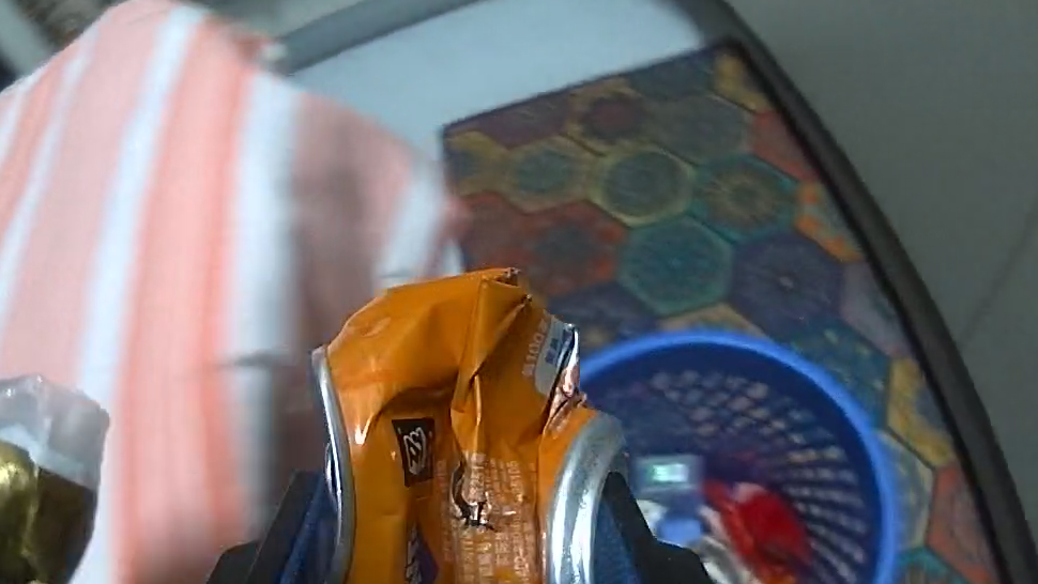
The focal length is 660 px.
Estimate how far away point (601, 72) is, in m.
0.881
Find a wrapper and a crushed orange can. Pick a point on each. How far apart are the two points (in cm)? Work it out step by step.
Wrapper: at (0, 500), depth ≈ 10.0 cm
Crushed orange can: at (461, 500), depth ≈ 10.2 cm
Gap across the image ≈ 8.7 cm
Depth gap = 10.2 − 10.0 = 0.2 cm
Total distance = √(gap across the image² + depth gap²) = √(8.7² + 0.2²) = 8.7 cm
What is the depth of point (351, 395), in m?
0.105
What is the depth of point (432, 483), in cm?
10.6
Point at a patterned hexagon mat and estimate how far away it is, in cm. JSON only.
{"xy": [675, 189], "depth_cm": 74.3}
